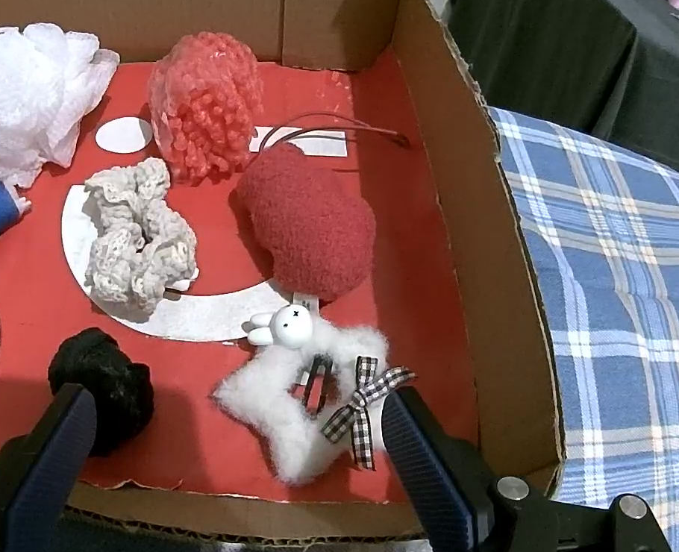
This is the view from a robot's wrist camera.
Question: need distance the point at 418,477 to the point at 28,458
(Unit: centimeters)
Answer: 7.9 cm

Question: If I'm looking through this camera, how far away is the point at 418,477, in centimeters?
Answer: 9.2 cm

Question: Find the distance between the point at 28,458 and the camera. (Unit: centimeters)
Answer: 6.6 cm

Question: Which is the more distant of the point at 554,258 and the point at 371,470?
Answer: the point at 554,258

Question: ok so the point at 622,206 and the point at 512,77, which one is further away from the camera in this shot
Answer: the point at 512,77

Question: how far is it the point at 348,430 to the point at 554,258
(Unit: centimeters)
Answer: 14.4 cm

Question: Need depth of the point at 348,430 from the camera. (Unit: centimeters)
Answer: 14.4 cm

